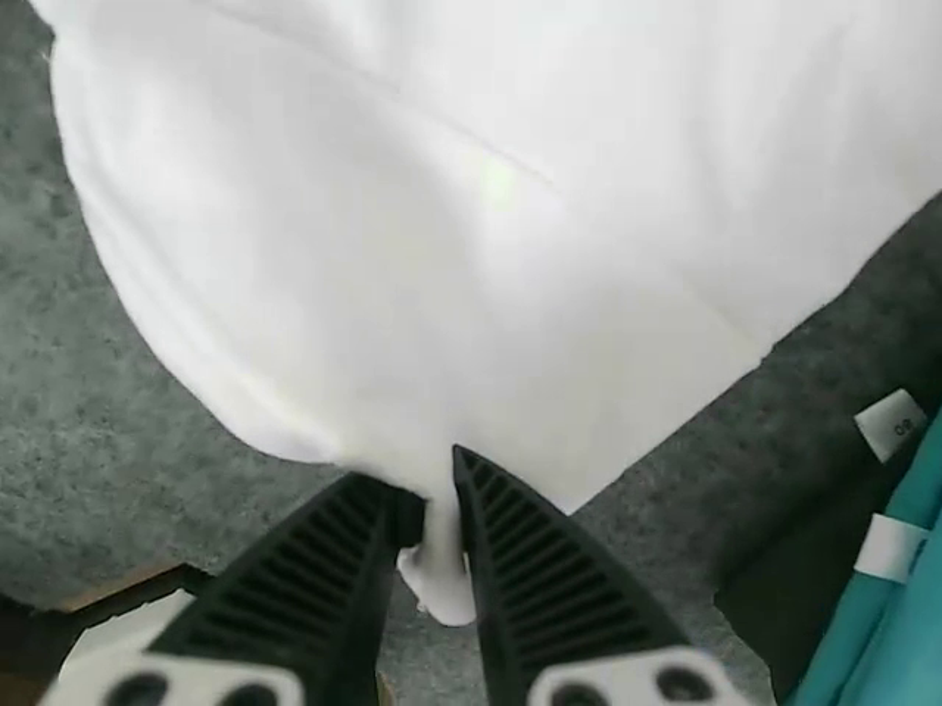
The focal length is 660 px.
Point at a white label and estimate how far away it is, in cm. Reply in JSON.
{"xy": [891, 559], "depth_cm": 15.2}
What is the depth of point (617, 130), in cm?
13.4
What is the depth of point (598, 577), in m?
0.094
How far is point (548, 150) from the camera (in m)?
0.135
